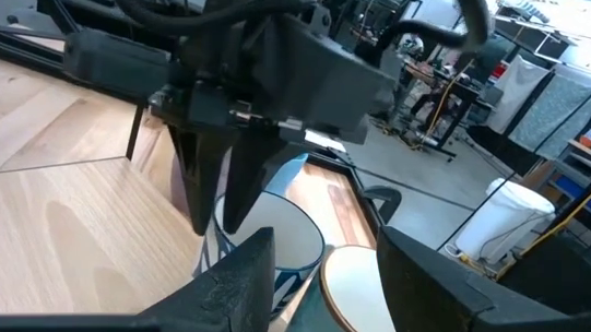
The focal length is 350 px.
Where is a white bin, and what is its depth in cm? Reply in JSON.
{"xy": [516, 209], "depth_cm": 239.6}
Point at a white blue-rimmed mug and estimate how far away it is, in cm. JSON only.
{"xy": [275, 213], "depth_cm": 27.9}
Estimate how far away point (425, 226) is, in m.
2.894
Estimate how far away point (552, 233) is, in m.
2.082
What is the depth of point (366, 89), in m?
0.171
